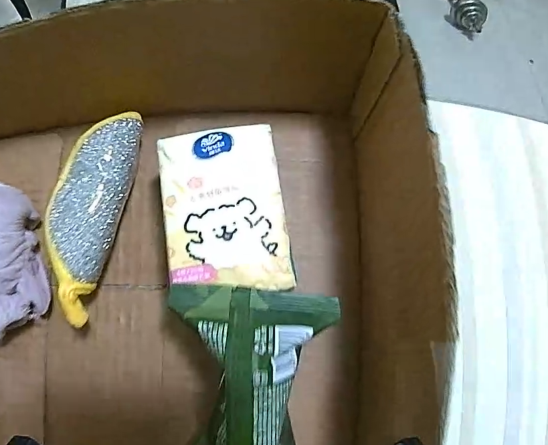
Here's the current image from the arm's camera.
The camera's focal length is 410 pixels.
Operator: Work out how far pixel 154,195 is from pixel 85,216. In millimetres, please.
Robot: 50 mm
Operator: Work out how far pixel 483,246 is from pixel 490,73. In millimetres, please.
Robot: 1201 mm
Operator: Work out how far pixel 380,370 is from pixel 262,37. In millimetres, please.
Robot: 183 mm
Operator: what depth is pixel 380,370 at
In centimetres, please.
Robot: 19.8 cm
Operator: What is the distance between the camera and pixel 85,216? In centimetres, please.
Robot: 21.6 cm
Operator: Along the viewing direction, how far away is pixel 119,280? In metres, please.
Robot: 0.242 m
